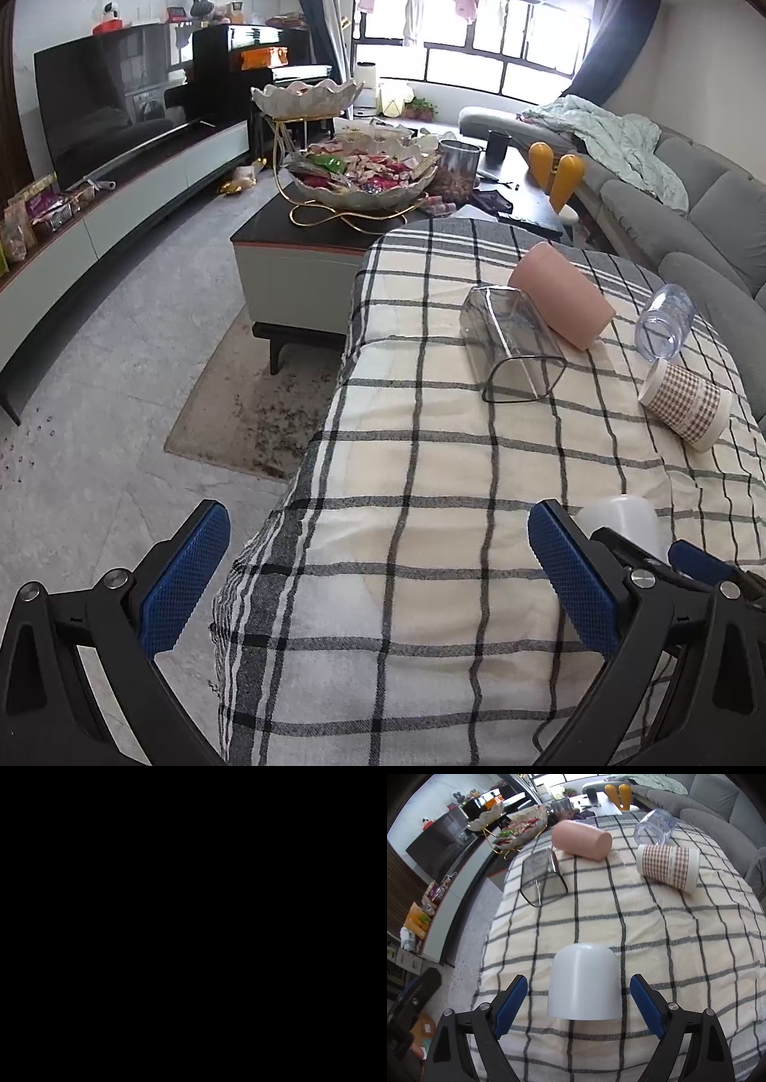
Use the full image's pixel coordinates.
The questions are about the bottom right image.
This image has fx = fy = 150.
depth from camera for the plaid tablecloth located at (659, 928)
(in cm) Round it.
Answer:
Seen from the camera, the plaid tablecloth located at (659, 928) lies at a depth of 17 cm.
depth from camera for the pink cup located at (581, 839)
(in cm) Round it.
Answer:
Seen from the camera, the pink cup located at (581, 839) lies at a depth of 21 cm.
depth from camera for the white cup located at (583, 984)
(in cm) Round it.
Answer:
Seen from the camera, the white cup located at (583, 984) lies at a depth of 11 cm.
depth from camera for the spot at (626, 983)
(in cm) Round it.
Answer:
Seen from the camera, the spot at (626, 983) lies at a depth of 15 cm.
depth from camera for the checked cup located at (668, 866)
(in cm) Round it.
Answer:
Seen from the camera, the checked cup located at (668, 866) lies at a depth of 15 cm.
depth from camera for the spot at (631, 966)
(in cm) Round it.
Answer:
Seen from the camera, the spot at (631, 966) lies at a depth of 16 cm.
